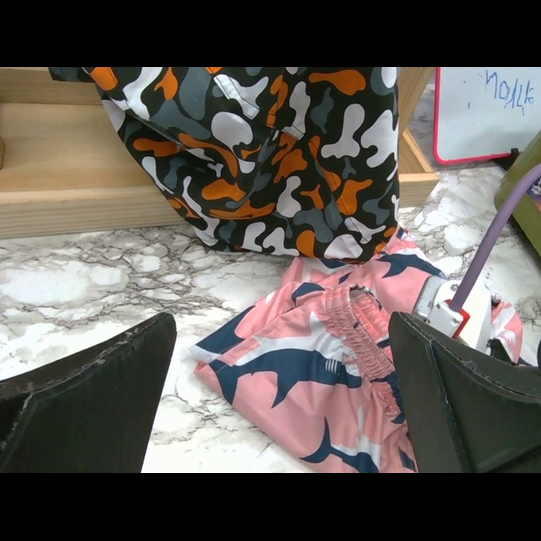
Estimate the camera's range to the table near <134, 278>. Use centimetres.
Approx. 40.1 cm
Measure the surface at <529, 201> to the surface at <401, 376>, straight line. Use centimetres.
Approx. 50.0 cm
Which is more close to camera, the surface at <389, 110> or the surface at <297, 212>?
The surface at <389, 110>
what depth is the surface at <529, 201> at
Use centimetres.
Approx. 48.7 cm
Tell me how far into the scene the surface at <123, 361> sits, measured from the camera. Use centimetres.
Approx. 10.7 cm
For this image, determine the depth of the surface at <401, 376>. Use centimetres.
Approx. 12.9 cm
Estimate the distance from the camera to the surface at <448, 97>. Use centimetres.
Approx. 53.8 cm
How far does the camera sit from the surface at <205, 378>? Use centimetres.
Approx. 33.8 cm
